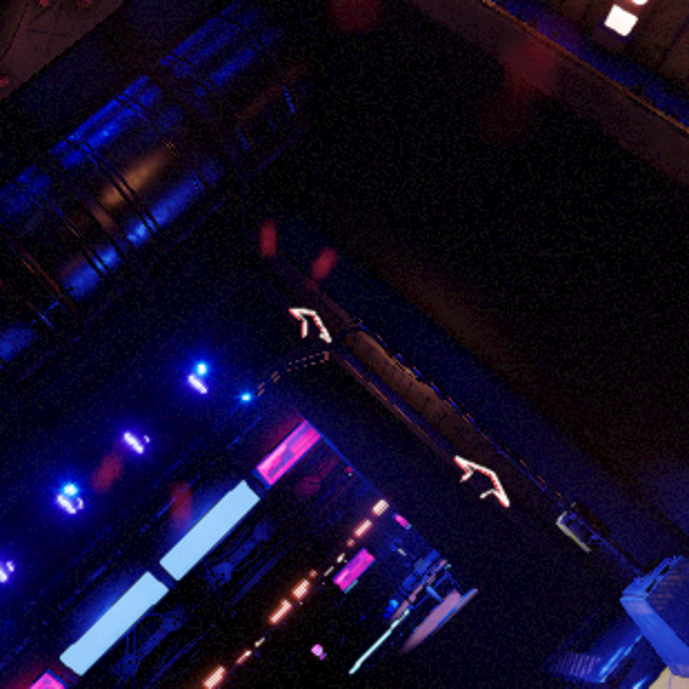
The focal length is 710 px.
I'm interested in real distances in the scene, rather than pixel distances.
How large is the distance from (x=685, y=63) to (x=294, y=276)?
7659 millimetres

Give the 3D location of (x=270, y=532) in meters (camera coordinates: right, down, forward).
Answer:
(-3.21, 7.64, 28.62)

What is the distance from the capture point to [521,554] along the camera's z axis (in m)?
17.5

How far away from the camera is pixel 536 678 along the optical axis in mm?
13017

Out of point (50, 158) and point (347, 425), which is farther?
point (347, 425)

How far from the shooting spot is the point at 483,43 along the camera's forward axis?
5.11 m

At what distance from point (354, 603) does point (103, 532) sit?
1902 cm

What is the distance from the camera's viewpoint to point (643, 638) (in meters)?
9.69

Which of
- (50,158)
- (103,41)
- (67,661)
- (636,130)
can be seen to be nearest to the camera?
(636,130)

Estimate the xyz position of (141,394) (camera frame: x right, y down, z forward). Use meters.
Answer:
(-13.33, 3.25, 44.30)

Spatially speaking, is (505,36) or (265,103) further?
(265,103)

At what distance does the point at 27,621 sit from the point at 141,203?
78.4ft

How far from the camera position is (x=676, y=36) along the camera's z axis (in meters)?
4.41

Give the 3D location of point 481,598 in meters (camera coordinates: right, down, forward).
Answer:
(4.03, 7.97, 23.09)

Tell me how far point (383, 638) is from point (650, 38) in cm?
3561

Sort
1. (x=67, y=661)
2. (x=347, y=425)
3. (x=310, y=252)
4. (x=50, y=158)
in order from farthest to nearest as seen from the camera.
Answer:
(x=67, y=661) → (x=347, y=425) → (x=310, y=252) → (x=50, y=158)

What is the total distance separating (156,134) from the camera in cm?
723

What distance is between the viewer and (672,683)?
9.15 m

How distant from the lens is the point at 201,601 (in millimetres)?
28049

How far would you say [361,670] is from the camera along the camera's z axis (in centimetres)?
3407

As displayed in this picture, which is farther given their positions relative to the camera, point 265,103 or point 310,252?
point 310,252

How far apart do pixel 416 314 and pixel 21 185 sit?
241 inches

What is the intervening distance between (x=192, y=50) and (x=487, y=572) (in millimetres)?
17901
